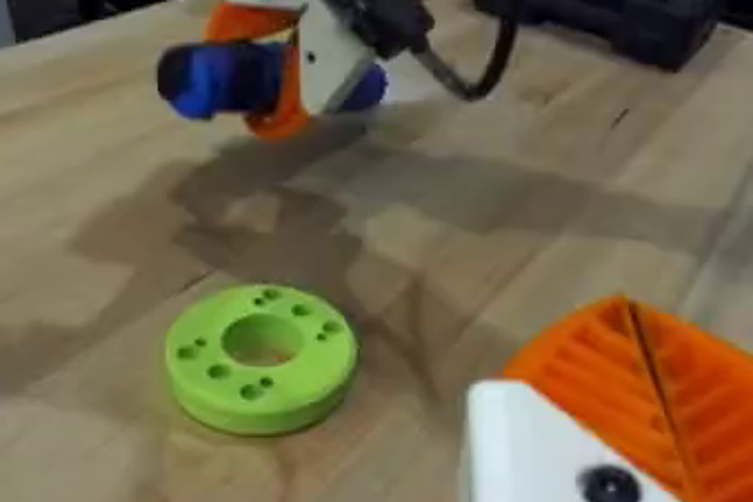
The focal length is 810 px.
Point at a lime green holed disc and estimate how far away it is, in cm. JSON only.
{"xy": [263, 349], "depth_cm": 39.9}
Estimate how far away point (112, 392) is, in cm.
37.1
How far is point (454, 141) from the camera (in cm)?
61.3
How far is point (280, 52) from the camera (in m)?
0.47
